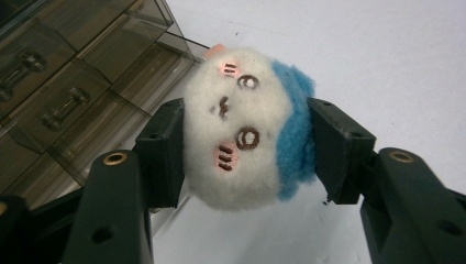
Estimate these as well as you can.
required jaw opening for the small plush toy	1.8 in
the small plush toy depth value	3.1 in
